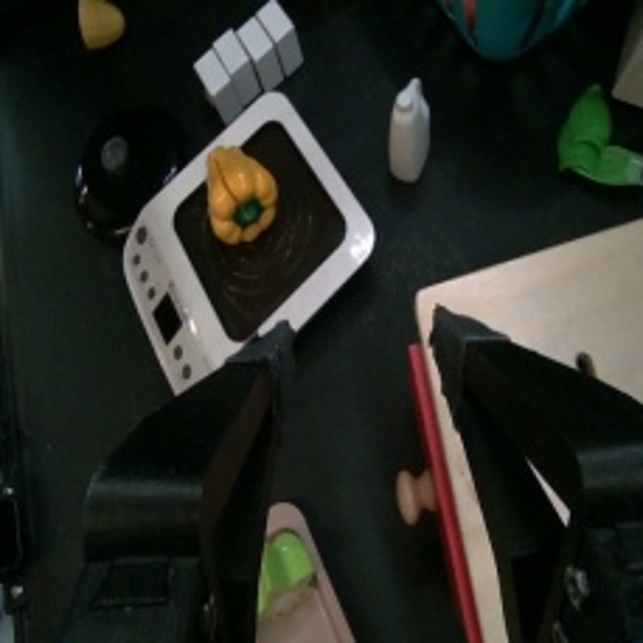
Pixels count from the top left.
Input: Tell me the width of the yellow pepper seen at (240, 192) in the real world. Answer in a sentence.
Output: I'd say 1.9 inches.
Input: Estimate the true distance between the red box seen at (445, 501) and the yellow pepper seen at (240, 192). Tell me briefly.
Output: Approximately 8.1 inches.
